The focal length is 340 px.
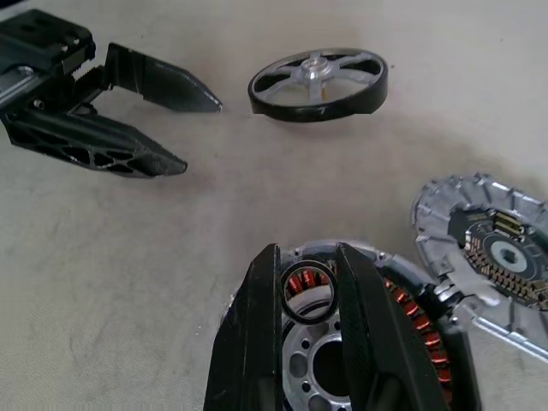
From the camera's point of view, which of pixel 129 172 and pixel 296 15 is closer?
pixel 129 172

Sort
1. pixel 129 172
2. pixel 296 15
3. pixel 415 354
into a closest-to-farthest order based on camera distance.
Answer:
1. pixel 415 354
2. pixel 129 172
3. pixel 296 15

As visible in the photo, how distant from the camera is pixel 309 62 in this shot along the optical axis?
22.4cm

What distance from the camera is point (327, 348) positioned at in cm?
10.1

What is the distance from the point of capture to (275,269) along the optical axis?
8.5cm

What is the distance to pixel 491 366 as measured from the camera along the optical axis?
13.3cm

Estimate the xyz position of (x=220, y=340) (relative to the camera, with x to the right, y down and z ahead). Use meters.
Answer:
(-0.010, 0.027, 0.067)

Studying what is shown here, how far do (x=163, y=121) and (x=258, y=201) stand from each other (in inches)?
3.49

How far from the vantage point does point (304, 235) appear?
0.16 metres

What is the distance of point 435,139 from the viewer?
0.19 meters

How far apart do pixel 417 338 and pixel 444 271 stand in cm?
6.5

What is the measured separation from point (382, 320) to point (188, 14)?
30.9 cm

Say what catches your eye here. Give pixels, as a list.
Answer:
- small dark ring [307,292]

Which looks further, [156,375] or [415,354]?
[156,375]

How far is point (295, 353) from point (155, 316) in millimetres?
65

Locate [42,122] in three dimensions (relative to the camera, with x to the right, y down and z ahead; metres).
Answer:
(-0.102, -0.037, 0.149)

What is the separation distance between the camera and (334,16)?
0.26 metres

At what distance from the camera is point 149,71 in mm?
204
